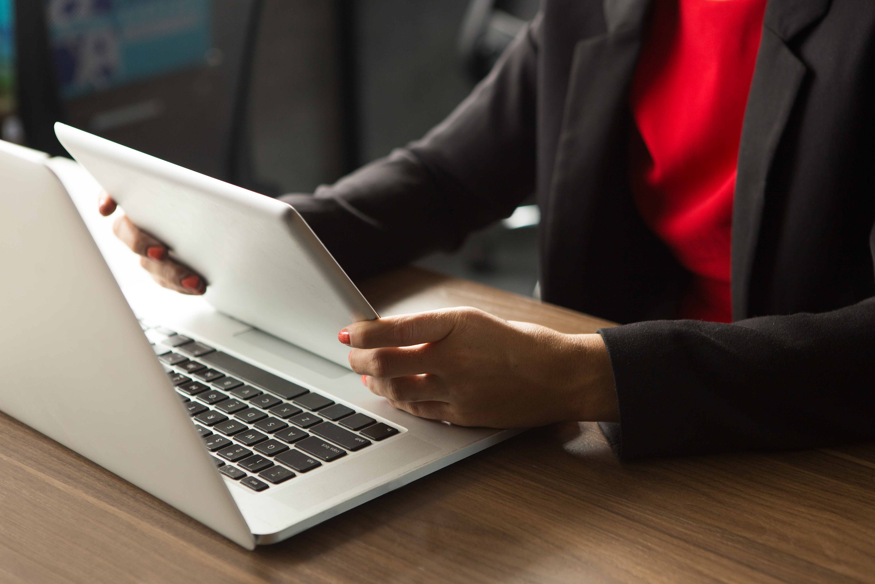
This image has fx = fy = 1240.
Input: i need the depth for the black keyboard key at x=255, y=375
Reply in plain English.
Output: The black keyboard key at x=255, y=375 lies at roughly 83.6 cm from the camera.
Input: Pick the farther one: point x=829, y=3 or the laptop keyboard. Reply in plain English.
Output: Between the laptop keyboard and point x=829, y=3, the one that lies farther from the camera is point x=829, y=3.
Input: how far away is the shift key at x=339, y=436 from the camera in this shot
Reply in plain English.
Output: The shift key at x=339, y=436 appears at a camera distance of 76.0 cm.
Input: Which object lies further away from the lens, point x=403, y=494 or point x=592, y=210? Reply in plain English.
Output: Of the two, point x=403, y=494 and point x=592, y=210, the farther is point x=592, y=210.
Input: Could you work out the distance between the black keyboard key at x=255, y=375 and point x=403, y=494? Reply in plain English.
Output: The distance of the black keyboard key at x=255, y=375 from point x=403, y=494 is about 16.4 cm.
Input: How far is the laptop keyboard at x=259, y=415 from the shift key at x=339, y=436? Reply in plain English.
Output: A string stretched from the laptop keyboard at x=259, y=415 to the shift key at x=339, y=436 would measure 5.8 cm.
